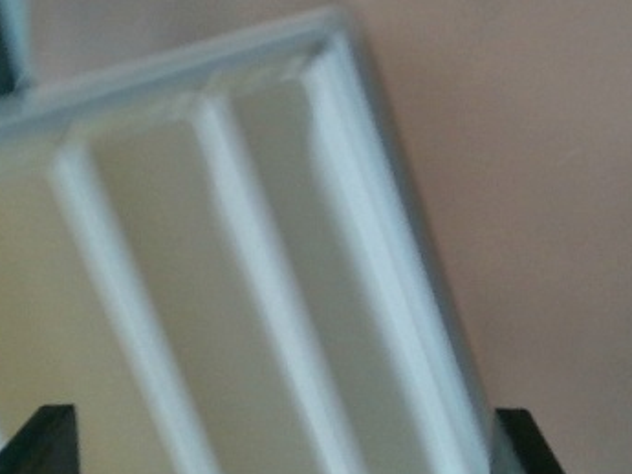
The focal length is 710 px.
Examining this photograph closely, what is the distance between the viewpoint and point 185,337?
29.7 centimetres

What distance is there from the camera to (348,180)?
1.158 ft

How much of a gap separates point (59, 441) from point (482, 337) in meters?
0.260

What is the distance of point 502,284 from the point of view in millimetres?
342

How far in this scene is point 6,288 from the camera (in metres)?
0.245

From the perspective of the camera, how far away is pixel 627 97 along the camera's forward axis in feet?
0.853

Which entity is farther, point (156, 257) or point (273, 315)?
point (273, 315)

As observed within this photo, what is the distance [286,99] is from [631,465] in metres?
0.231

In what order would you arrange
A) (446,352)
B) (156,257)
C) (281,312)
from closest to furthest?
(156,257) < (281,312) < (446,352)

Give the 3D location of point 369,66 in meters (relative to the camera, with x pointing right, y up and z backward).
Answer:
(0.026, 0.085, -0.347)

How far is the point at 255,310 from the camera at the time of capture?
326 mm

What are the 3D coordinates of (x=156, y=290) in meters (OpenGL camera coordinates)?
(-0.064, -0.021, -0.289)

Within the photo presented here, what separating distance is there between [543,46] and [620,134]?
4.6 centimetres

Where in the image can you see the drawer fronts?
(162, 284)

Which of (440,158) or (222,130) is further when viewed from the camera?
(440,158)

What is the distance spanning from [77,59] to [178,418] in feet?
1.376

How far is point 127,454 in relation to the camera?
267 mm

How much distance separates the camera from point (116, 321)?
0.879 feet
